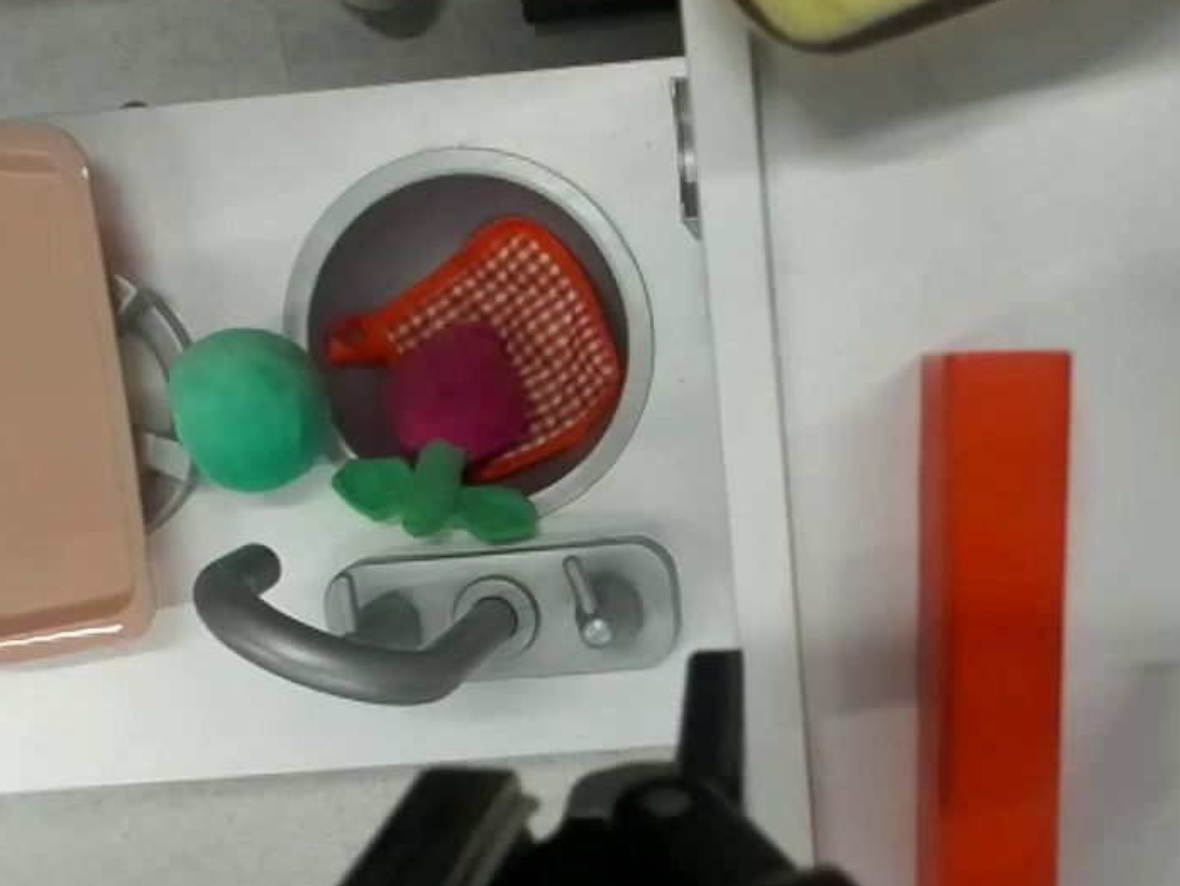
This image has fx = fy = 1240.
In a mirror-image copy of this picture, where would the orange block @ (992, 393) be relative to the green ball: right or left? Answer: Left.
When swapping the green ball and the orange block @ (992, 393), which object travels toward the left of the frame: the green ball or the orange block @ (992, 393)? Answer: The orange block.
For a time-of-flight sensor at the lens, would the green ball or the orange block @ (992, 393) return its echo later? Answer the orange block @ (992, 393) or the green ball. Answer: The green ball.
When painting this scene from back to front, would the orange block @ (992, 393) be painted after the green ball? Answer: Yes.
